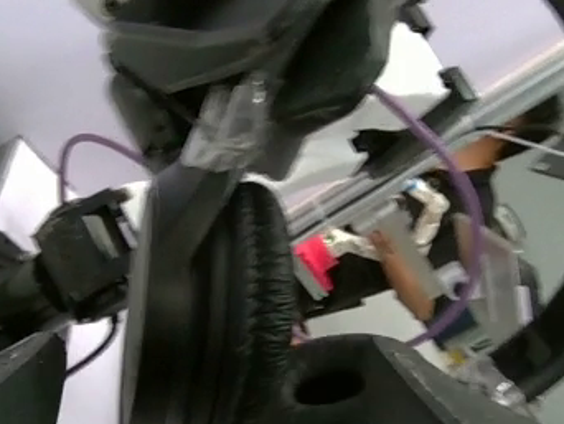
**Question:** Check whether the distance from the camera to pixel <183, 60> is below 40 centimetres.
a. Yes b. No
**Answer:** a

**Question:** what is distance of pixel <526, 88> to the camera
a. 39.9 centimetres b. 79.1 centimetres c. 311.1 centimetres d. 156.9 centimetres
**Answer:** b

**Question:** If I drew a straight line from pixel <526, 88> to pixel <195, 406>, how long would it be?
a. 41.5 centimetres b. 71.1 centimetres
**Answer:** b

